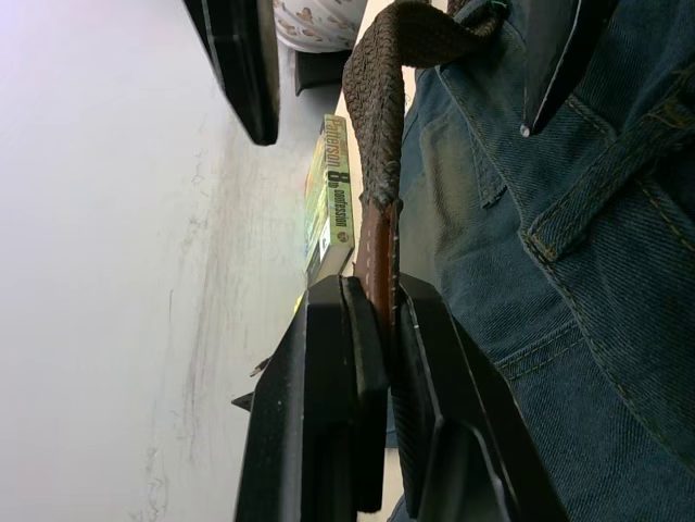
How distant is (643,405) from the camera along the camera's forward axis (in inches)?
4.92

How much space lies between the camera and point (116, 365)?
1.977ft

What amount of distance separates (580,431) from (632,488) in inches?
0.97

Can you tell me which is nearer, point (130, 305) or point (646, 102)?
point (646, 102)

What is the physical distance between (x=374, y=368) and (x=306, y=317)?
0.01 metres

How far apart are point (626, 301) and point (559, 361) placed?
0.04m

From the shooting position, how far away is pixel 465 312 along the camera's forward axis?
0.24 m

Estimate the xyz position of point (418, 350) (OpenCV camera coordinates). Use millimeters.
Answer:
(11, 14, 67)

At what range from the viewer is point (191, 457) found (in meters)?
0.56

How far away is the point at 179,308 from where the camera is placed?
0.66 m

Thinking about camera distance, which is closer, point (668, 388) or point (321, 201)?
point (668, 388)

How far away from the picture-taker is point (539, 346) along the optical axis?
0.18 metres

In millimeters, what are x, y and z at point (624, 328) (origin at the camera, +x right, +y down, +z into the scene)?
(88, 21, 133)

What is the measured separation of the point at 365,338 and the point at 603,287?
0.365 ft

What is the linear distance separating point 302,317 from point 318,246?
569 millimetres

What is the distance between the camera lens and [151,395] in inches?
23.27

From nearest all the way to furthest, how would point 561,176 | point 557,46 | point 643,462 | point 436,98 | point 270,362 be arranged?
point 270,362 < point 557,46 < point 643,462 < point 561,176 < point 436,98

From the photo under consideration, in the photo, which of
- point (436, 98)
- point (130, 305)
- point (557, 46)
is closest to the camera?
point (557, 46)

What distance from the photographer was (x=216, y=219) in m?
0.75

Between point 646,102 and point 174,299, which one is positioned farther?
point 174,299

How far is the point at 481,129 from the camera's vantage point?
22.7cm

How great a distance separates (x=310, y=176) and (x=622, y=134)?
66.0cm

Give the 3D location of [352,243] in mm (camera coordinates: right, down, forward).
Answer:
(8, -24, 573)
